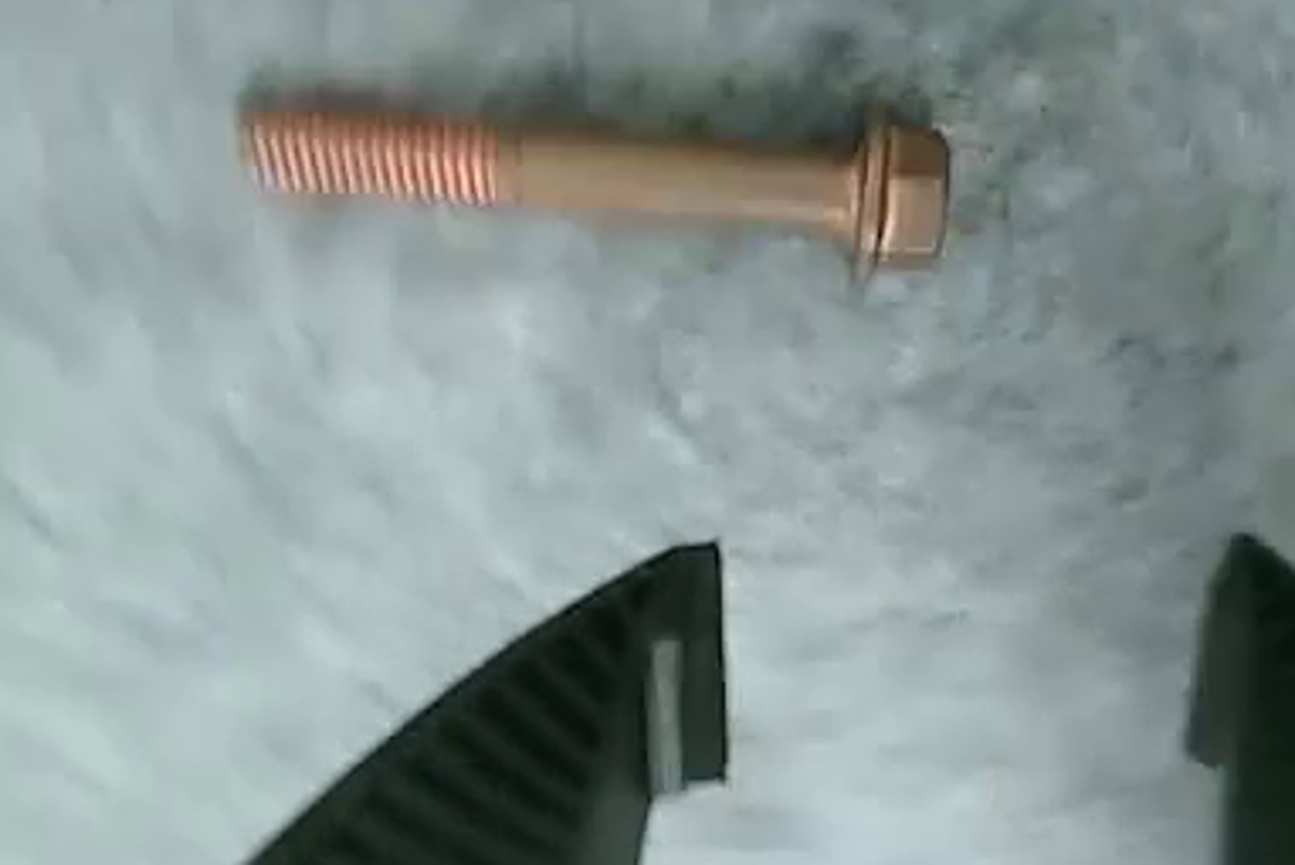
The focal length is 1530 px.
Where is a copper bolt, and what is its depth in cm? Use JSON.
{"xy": [872, 195], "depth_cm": 16.0}
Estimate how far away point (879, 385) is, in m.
0.188
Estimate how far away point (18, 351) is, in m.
0.179
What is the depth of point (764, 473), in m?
0.192
